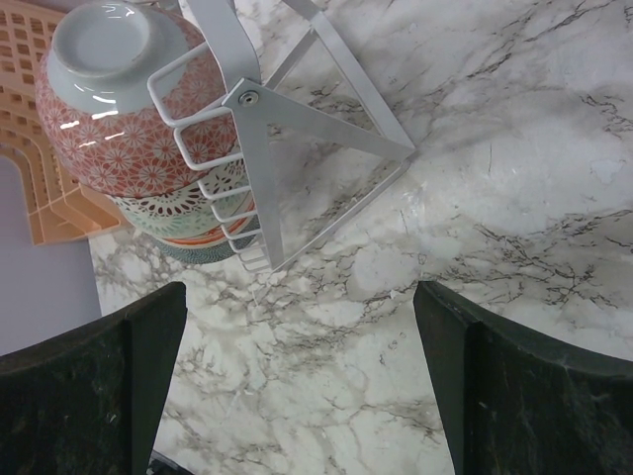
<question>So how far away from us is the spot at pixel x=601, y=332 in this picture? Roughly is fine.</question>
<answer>10 in</answer>
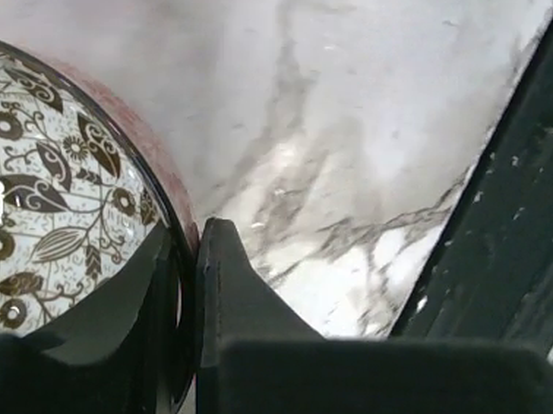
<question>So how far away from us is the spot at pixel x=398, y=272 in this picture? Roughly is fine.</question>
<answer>9 in</answer>
